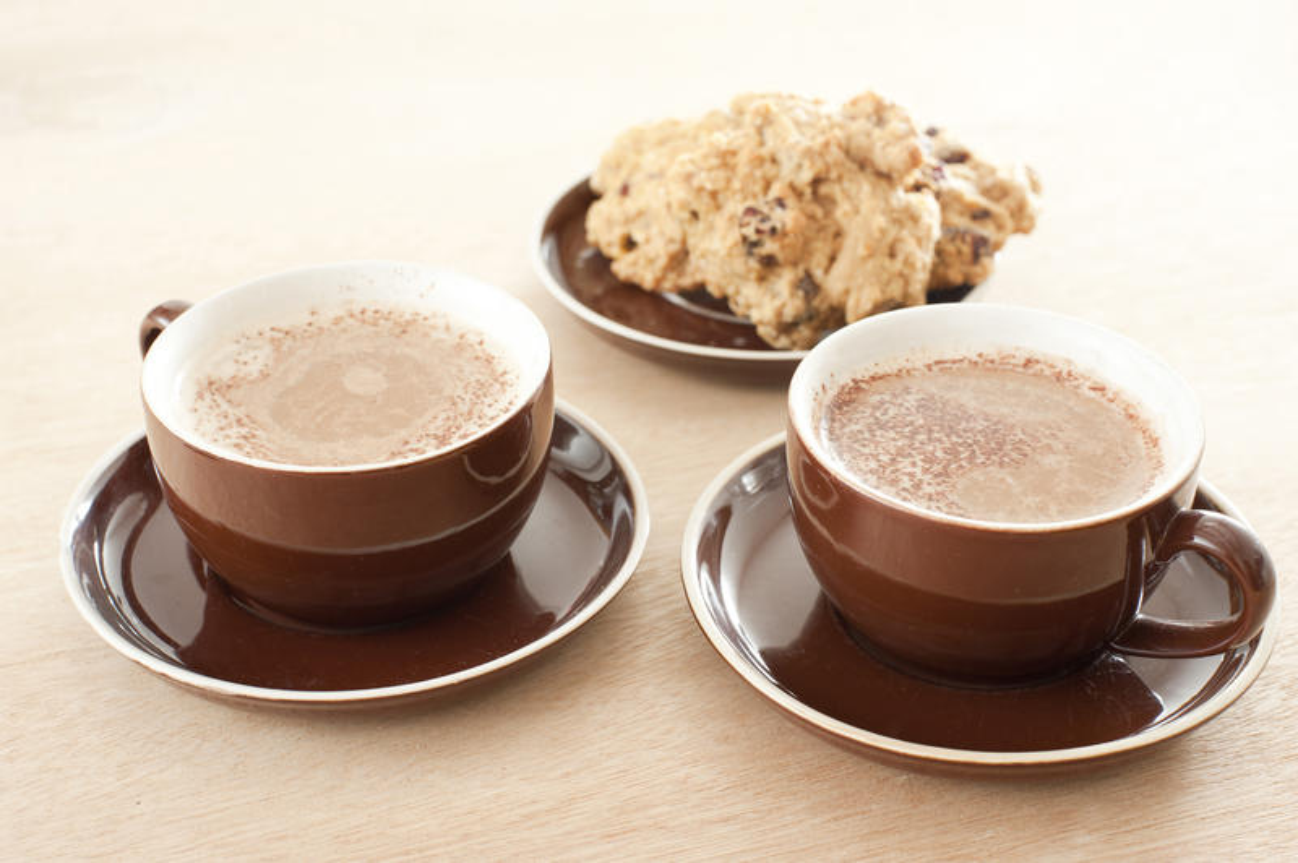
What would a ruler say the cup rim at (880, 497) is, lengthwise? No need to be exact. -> 96 millimetres
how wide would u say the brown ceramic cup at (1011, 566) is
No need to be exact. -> 86 millimetres
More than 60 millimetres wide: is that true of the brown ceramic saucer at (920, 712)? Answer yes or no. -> yes
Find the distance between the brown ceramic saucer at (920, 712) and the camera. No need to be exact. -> 485 millimetres
